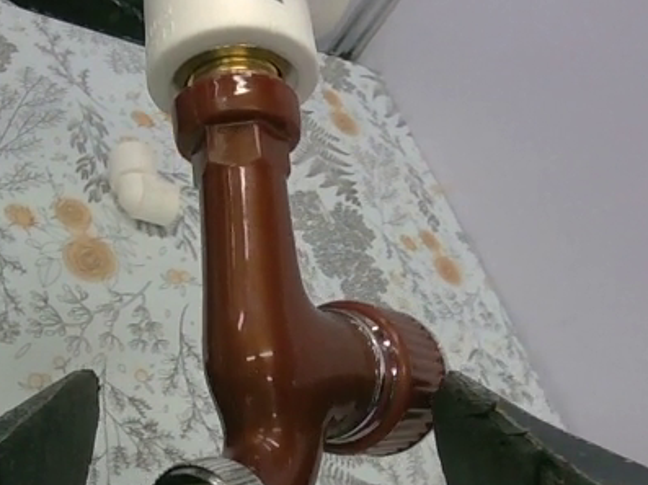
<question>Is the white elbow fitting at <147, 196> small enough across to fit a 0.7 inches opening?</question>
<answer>No.</answer>
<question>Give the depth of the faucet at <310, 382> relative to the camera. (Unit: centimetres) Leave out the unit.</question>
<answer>11.9</answer>
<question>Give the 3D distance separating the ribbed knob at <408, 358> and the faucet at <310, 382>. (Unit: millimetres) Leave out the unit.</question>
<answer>34</answer>
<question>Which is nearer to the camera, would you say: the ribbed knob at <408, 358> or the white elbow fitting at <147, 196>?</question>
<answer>ribbed knob</answer>
